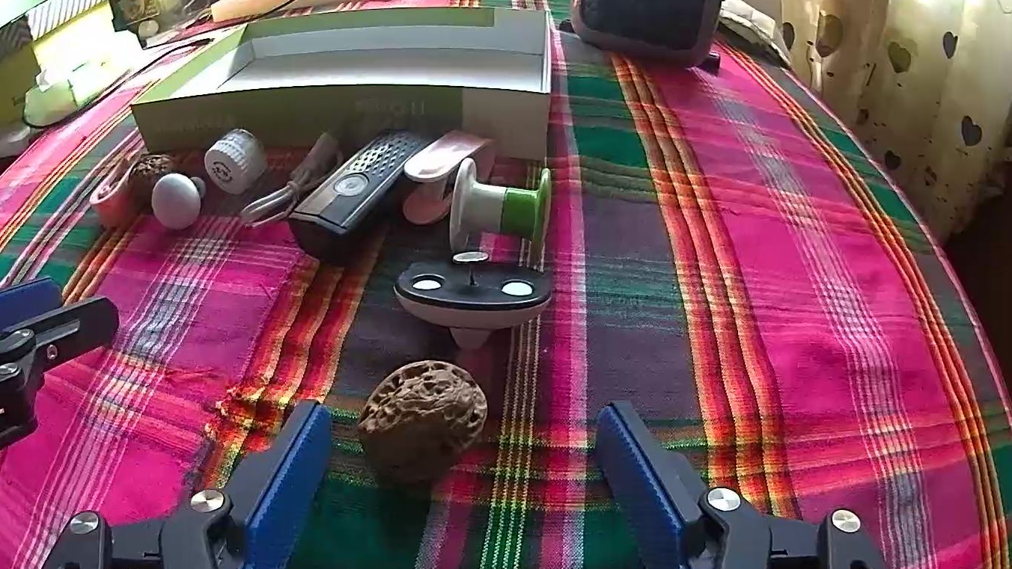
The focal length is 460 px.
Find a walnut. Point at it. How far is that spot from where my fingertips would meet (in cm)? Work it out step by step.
Where the fingertips would meet: at (463, 416), depth ≈ 12.9 cm
Walnut: at (427, 410), depth ≈ 9.8 cm
Forward = object depth - fingertip depth = 9.8 - 12.9 = -3.1 cm
Right of the fingertips ≈ -0.8 cm
Down from the fingertips ≈ -1.0 cm
Total distance = sqrt(forward^2 + right^2 + down^2) = sqrt((-3.1)^2 + (-0.8)^2 + (-1.0)^2) = 3.4 cm
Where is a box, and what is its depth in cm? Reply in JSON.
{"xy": [390, 89], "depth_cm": 18.7}
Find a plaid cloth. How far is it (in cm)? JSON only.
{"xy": [748, 282], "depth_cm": 15.6}
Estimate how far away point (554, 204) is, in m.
0.185
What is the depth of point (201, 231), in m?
0.182
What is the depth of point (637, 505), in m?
0.082
